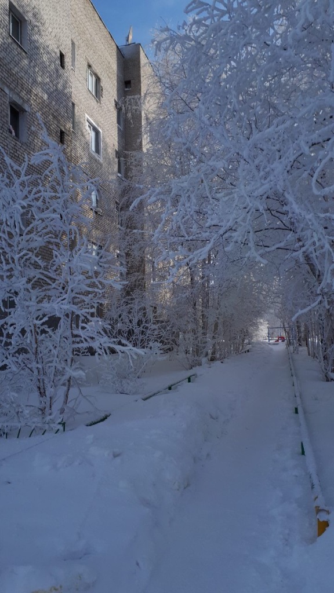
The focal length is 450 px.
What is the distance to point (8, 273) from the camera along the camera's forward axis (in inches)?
197

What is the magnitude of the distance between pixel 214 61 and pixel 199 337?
9994 mm

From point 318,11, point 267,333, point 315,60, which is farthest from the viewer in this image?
point 267,333

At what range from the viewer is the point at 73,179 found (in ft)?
20.6

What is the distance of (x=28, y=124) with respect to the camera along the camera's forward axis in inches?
483

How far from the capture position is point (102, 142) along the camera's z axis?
722 inches

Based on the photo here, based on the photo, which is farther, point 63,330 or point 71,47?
point 71,47

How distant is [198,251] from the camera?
161 inches

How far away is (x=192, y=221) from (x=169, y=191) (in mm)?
3372

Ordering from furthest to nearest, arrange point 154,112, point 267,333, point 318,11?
1. point 267,333
2. point 154,112
3. point 318,11

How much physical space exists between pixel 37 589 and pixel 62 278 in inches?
135

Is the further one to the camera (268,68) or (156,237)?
(156,237)

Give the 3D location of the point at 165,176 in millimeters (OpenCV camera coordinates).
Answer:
(-40, -3321, 12375)

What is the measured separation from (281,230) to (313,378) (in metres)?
7.33

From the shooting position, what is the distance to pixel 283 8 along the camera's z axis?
13.7 feet

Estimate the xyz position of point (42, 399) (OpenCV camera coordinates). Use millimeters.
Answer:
(-1522, 1261, 5461)

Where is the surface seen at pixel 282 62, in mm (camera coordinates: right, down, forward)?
(970, -1976, 3777)

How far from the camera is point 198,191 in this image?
4.40m

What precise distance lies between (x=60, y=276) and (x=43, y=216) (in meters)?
0.73

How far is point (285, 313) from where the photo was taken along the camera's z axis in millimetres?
15141

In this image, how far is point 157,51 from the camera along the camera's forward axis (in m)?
4.99

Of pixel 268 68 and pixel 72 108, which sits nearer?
pixel 268 68

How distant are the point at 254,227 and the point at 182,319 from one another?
24.3 feet
